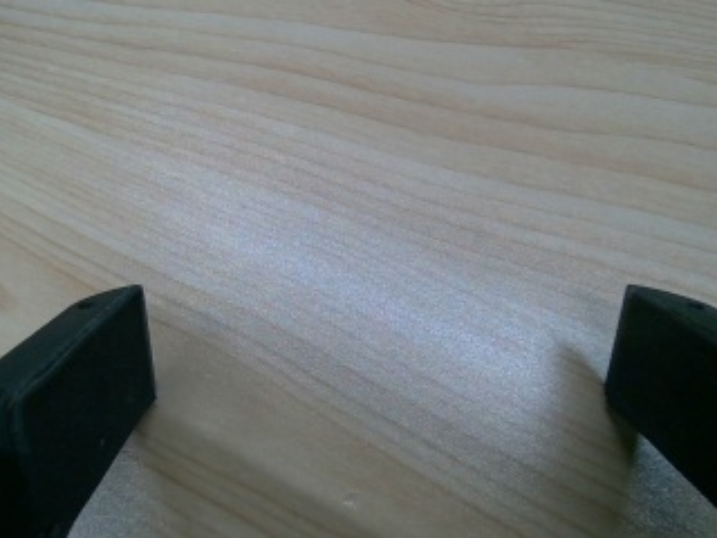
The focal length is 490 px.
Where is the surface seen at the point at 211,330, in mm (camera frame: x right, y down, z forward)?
(-32, 13, 103)

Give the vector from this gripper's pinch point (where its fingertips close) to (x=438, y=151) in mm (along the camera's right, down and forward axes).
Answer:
(18, -39, 15)

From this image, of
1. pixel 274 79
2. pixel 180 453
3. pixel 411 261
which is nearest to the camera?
pixel 180 453

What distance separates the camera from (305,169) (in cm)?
12.4

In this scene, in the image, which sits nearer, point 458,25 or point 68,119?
point 68,119

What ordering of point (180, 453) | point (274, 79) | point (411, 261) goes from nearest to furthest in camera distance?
point (180, 453) < point (411, 261) < point (274, 79)

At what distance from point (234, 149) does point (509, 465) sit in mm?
98

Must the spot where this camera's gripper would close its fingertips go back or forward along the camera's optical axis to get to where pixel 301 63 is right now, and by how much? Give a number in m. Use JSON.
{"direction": "forward", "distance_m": 0.029}

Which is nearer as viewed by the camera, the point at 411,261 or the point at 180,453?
the point at 180,453

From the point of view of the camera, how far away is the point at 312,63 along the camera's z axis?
0.142 metres

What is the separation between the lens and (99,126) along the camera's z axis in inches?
5.07

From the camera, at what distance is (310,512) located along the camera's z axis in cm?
8.8

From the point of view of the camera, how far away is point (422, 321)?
106mm

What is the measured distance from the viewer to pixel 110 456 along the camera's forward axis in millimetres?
71

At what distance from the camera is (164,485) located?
3.49 inches

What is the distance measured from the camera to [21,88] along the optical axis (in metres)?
0.135

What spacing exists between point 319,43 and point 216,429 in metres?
0.114

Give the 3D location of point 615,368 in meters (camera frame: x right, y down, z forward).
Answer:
(0.047, 0.018, 0.091)

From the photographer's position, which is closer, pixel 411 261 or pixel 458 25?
pixel 411 261

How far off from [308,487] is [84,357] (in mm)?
48

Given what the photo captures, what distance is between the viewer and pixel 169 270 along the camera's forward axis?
0.359 feet

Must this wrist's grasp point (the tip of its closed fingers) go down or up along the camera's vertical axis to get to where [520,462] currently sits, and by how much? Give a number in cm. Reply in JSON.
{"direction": "down", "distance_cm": 2.8}

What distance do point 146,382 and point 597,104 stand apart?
13.3cm

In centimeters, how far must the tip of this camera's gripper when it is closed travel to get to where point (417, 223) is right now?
2.3

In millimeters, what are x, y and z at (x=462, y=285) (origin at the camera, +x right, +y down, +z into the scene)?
(23, 4, 110)

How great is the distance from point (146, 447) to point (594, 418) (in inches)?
3.46

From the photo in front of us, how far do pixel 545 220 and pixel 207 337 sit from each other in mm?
83
